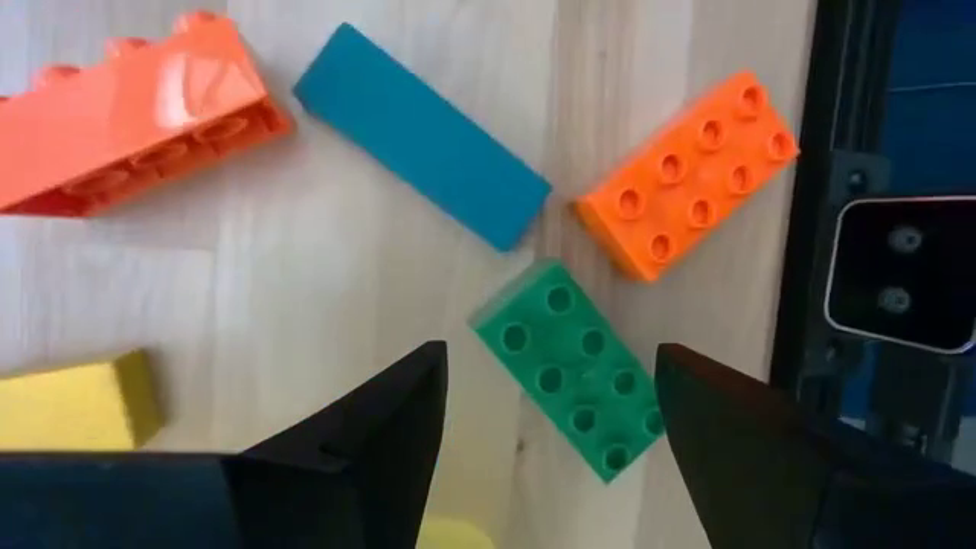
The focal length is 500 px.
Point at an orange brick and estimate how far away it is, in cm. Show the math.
Pixel: (688, 174)
Edges: (655, 135), (725, 218)
Size in pixels = sqrt((725 - 655)^2 + (218 - 135)^2) = 109 px
Real size: about 3.3 cm
Depth = focal length * real size / size in pixels = 500 * 3.3 / 109 = 15.1 cm
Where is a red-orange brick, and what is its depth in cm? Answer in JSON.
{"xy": [138, 113], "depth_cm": 10.5}
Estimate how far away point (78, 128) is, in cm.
10.3
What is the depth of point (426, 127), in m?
0.134
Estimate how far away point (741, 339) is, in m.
0.176
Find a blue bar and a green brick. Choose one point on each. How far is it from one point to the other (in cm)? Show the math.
Blue bar: pixel (420, 138), depth: about 13.4 cm
Green brick: pixel (572, 374), depth: about 14.0 cm
Gap across the image: about 7.8 cm
Depth gap = 14.0 - 13.4 = 0.6 cm
Distance = sqrt(gap across the image^2 + depth gap^2) = sqrt(7.8^2 + 0.6^2) = 7.8 cm
